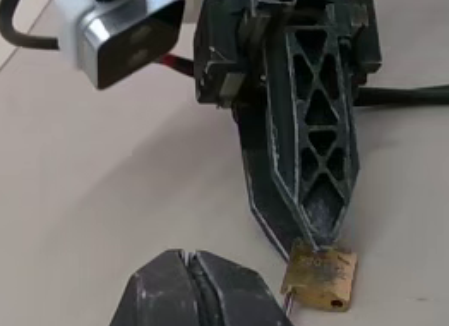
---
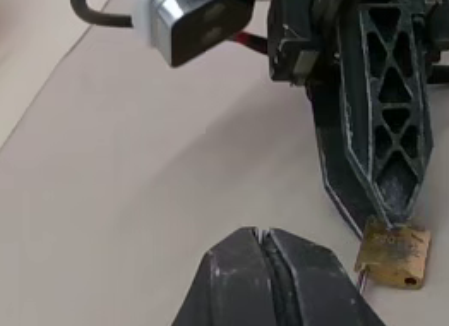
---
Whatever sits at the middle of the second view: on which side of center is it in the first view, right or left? Left
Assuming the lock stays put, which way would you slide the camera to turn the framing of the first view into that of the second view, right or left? Left
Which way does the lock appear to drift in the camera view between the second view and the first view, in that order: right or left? Left
